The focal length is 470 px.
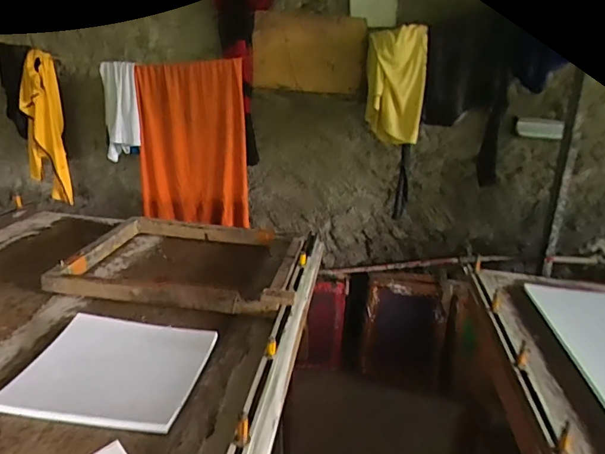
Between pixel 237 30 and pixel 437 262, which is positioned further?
pixel 437 262

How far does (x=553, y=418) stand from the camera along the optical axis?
0.798 m

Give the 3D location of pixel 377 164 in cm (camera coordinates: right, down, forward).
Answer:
(33.3, -27.5, 208.9)

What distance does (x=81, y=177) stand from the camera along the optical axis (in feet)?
7.266

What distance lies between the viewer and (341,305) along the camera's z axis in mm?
2123

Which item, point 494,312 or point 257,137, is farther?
point 257,137

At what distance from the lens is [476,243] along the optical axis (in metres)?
2.180

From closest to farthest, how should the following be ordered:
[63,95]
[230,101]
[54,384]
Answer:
1. [54,384]
2. [230,101]
3. [63,95]

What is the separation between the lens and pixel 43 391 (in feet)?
2.365

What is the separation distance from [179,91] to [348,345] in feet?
4.317

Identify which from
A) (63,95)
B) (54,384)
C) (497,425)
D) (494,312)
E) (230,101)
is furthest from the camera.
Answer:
(63,95)

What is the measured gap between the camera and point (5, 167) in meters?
2.263

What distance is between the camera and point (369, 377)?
211.5 cm

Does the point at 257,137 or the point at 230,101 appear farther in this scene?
the point at 257,137

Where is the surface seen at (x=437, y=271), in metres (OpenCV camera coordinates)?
(0.628, 0.207, 2.199)

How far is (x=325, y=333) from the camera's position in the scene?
2148 mm

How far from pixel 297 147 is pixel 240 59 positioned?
45.7 cm

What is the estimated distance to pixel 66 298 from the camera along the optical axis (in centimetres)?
98.9

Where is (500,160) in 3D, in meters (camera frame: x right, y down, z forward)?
(0.904, -0.305, 2.148)

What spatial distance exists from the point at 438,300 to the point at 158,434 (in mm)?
1587

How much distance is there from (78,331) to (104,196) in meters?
1.584

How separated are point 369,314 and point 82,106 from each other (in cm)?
159.7

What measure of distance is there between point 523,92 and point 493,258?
0.701m
